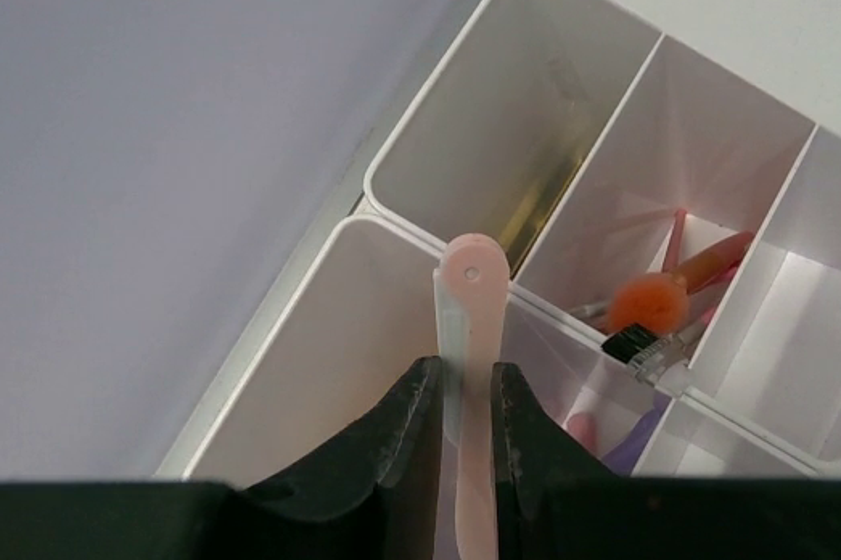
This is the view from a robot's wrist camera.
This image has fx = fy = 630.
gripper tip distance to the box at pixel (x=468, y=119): 0.10 meters
